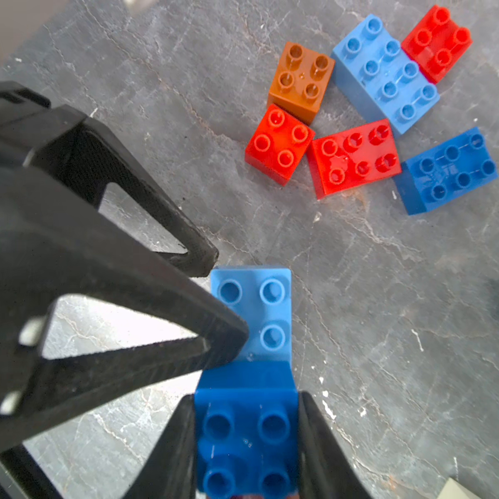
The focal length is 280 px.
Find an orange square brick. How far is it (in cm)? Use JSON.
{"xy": [298, 87], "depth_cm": 16.7}
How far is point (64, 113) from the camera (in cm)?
9.9
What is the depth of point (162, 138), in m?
0.185
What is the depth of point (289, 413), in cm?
8.5
